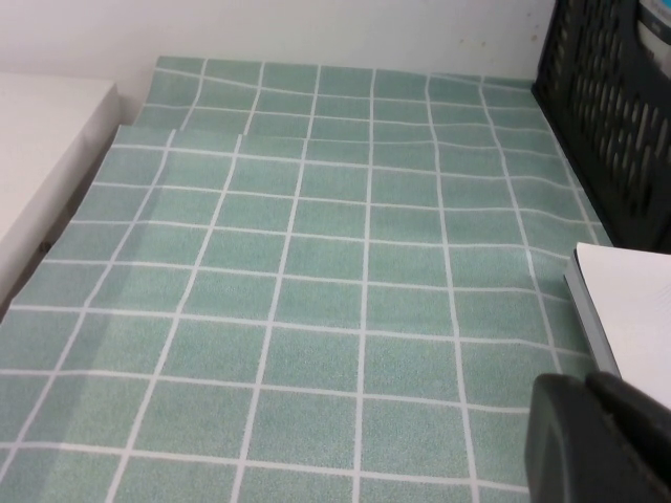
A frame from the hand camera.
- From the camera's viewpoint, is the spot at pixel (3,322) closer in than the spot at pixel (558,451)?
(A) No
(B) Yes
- A
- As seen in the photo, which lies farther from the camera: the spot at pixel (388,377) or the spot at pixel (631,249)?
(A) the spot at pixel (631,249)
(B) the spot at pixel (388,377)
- A
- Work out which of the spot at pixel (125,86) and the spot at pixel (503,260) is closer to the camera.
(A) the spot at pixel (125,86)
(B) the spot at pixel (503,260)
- B
